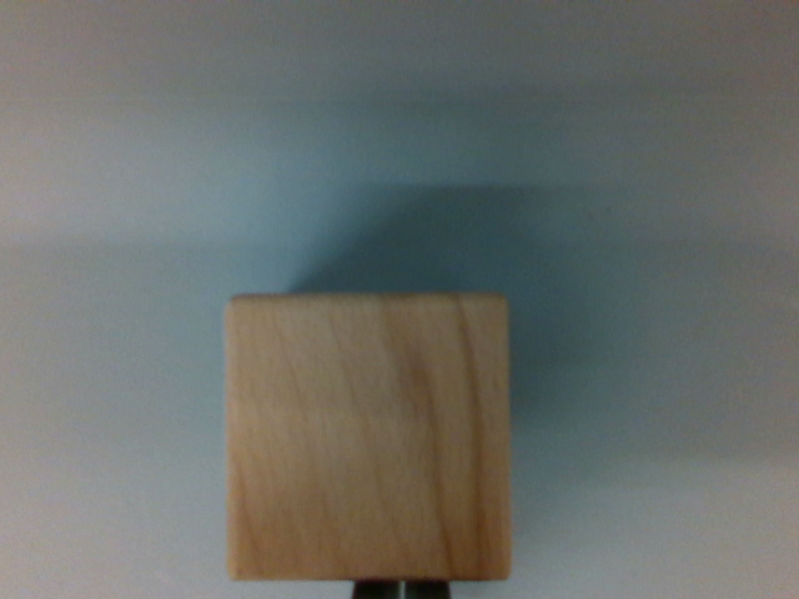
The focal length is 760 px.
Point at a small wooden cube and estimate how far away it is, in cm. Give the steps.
Position in the image: (370, 418)
Edges: (227, 438), (508, 436)
Size in the image = √((508 - 227)² + (438 - 436)²) = 281 px
True size ≈ 4.3 cm
Depth = focal length × true size / size in the image = 760 × 4.3 / 281 = 11.6 cm
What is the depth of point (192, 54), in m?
0.156
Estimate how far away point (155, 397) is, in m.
0.159
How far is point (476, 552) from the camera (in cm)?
11.7
